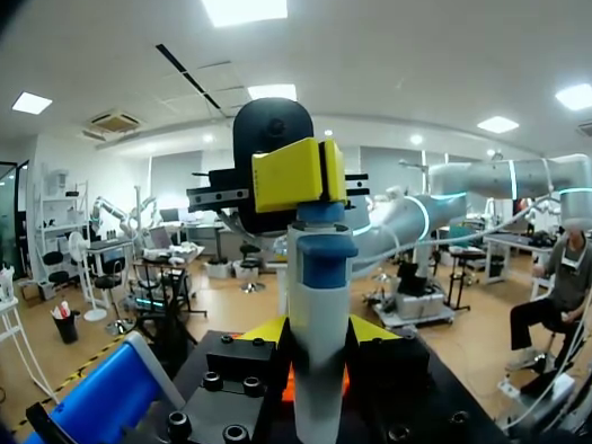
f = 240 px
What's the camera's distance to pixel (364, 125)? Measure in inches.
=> 147.1 in
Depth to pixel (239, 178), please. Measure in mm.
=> 168 mm
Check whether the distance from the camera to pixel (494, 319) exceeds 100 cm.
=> yep
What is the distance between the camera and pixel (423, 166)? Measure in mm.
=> 2172 mm
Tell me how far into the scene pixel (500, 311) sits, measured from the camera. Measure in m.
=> 1.830 m
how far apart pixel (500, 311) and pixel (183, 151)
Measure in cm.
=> 662.3 cm
